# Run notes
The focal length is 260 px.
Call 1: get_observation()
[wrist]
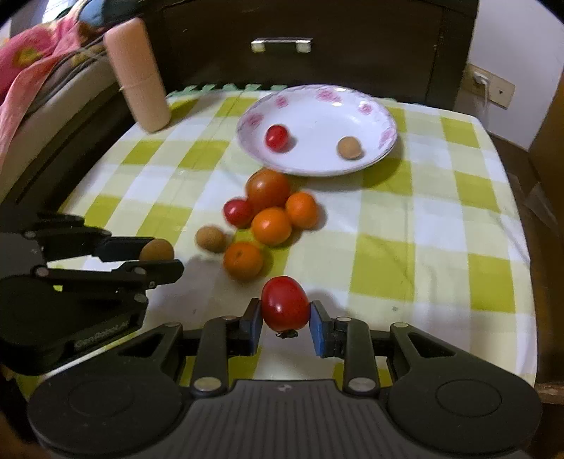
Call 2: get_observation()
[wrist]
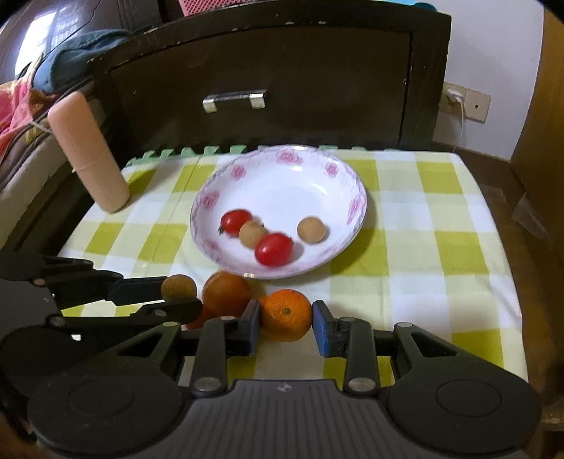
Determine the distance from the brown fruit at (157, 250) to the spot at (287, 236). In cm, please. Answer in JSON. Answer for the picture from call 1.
{"result_cm": 10.8}
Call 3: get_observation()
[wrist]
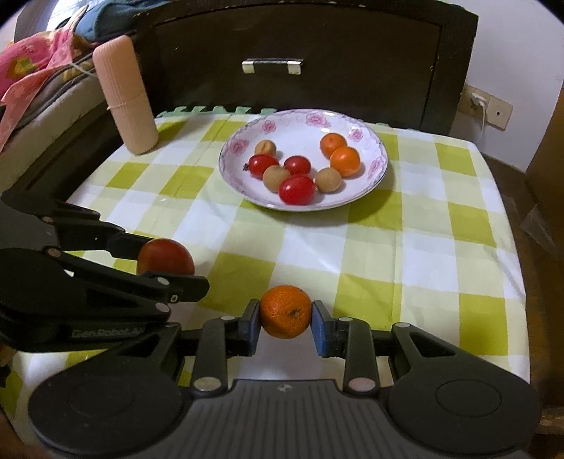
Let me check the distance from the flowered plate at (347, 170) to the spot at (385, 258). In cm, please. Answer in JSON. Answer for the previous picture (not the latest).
{"result_cm": 10.6}
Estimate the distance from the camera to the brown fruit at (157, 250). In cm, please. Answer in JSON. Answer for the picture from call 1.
{"result_cm": 17.8}
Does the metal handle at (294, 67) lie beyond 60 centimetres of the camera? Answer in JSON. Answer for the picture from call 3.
{"result": false}
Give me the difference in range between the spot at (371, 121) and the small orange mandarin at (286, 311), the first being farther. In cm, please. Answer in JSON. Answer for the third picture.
{"result_cm": 22.3}
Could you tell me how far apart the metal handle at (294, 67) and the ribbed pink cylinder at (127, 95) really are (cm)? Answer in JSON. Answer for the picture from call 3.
{"result_cm": 23.7}
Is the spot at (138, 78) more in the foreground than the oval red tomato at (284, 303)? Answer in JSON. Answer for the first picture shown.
{"result": false}
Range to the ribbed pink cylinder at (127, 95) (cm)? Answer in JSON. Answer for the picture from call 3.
{"result_cm": 26.9}
